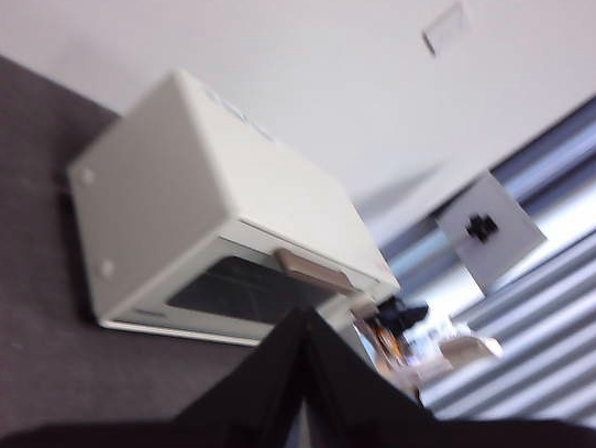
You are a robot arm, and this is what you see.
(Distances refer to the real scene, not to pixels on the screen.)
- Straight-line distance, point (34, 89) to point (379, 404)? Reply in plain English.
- About 74.0 centimeters.
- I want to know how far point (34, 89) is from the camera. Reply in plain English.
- Its depth is about 68.5 centimeters.
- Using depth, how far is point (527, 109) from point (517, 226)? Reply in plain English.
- The distance is about 29.5 centimeters.
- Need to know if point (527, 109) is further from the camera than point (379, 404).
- yes
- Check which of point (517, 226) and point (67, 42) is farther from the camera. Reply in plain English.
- Point (517, 226) sits farther back.
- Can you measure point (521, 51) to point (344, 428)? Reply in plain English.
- My estimate is 115.9 centimeters.
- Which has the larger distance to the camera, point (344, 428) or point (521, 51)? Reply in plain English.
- It would be point (521, 51).
